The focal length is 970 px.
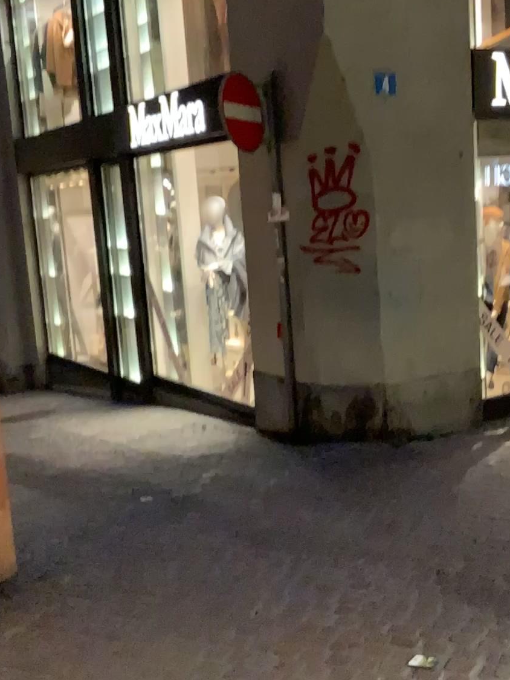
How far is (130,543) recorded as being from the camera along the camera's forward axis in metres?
4.72

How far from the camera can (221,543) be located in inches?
184

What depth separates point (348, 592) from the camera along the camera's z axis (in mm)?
3985

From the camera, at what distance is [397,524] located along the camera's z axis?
4870 mm

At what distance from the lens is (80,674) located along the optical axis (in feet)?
10.8

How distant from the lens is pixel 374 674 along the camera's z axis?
320 centimetres
